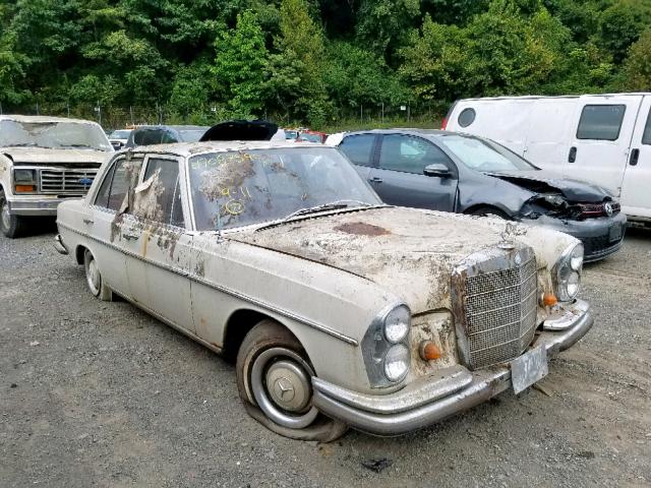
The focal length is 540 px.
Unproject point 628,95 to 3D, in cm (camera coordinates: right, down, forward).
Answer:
(445, -219, 793)

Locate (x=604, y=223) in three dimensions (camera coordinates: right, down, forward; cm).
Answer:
(322, -24, 621)

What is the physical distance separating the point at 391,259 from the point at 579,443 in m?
1.47

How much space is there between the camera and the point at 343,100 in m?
37.7

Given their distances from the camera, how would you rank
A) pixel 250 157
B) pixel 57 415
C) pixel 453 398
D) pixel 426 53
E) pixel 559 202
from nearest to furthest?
pixel 453 398 → pixel 57 415 → pixel 250 157 → pixel 559 202 → pixel 426 53

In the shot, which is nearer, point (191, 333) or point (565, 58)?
point (191, 333)

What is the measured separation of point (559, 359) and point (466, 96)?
33.9 metres

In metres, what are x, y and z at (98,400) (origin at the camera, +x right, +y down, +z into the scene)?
(-1.48, 1.02, 3.52)

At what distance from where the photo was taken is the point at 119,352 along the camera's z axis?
424cm

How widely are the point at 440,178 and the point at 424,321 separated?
425 cm

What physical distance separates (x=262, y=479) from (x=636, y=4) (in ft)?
164

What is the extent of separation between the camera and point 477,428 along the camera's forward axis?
3.12m

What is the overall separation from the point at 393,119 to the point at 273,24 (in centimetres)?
1102

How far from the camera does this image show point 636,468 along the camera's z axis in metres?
2.77

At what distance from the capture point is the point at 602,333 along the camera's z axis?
4.45m

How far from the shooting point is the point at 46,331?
4645mm

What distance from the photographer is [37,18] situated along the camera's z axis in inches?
1379

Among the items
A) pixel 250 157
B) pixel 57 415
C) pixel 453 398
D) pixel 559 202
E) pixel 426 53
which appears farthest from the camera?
pixel 426 53

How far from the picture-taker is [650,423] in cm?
316

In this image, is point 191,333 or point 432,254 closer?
point 432,254

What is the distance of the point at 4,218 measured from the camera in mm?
8312

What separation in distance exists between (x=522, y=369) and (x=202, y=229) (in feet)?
6.98

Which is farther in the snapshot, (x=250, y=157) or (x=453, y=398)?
(x=250, y=157)
